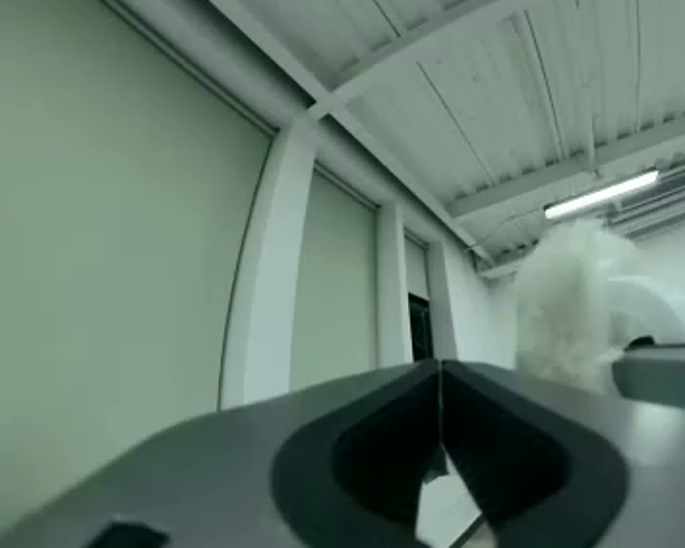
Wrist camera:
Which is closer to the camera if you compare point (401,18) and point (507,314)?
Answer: point (401,18)
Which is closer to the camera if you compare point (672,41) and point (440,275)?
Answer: point (672,41)
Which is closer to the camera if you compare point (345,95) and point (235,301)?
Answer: point (235,301)
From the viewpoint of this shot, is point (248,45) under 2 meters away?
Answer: yes
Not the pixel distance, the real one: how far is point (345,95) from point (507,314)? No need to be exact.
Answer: 3.5 meters
